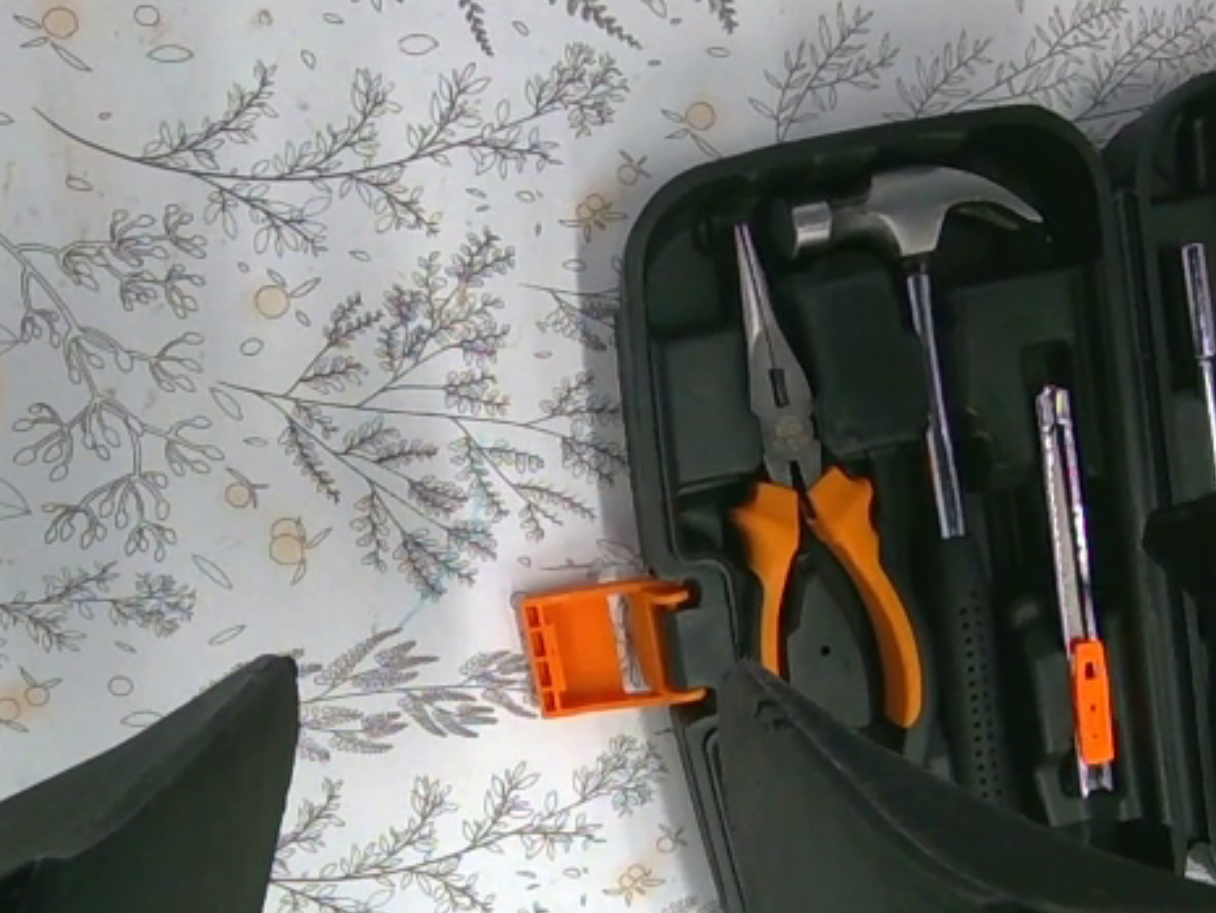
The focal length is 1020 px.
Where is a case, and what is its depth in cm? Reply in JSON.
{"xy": [1073, 302], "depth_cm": 28.6}
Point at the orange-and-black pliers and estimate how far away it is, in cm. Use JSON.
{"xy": [804, 498], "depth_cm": 28.6}
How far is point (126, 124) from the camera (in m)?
0.270
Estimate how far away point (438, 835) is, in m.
0.304
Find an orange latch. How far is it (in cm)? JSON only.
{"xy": [589, 637], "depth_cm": 29.6}
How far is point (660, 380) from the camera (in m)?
0.270
